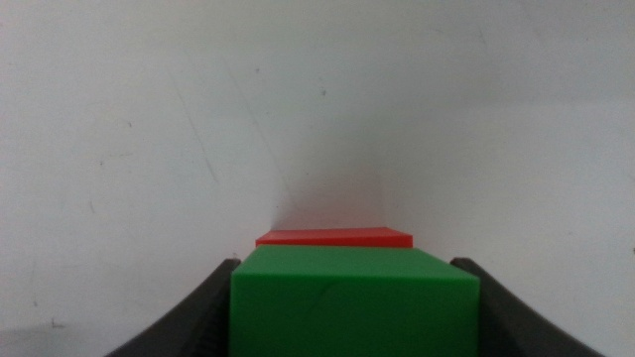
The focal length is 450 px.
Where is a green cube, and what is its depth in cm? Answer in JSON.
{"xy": [354, 303], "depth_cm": 8.5}
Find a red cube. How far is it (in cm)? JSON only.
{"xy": [335, 238], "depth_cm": 16.7}
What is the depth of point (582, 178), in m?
0.183
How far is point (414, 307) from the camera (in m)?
0.085
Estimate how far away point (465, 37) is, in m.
0.185
